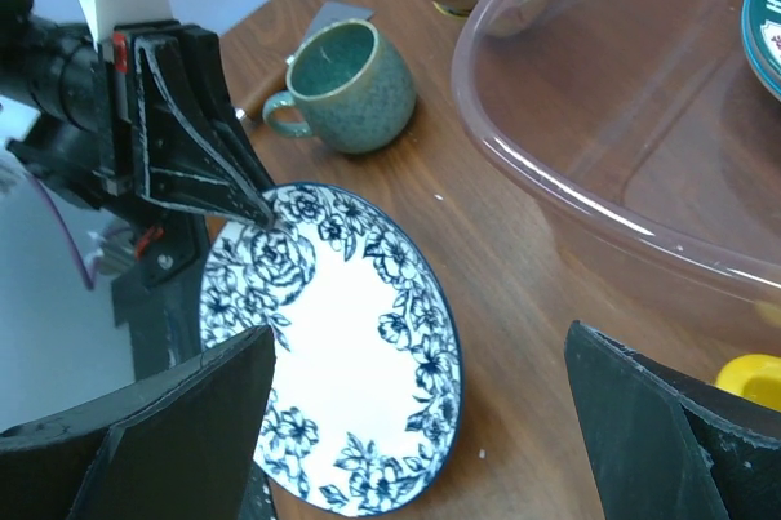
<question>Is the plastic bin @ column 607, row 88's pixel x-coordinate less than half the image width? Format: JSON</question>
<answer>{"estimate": "no"}</answer>
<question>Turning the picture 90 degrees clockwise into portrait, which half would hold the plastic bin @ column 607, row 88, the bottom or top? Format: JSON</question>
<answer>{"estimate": "bottom"}</answer>
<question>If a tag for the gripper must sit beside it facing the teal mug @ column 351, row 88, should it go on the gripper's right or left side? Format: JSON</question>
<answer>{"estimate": "left"}</answer>
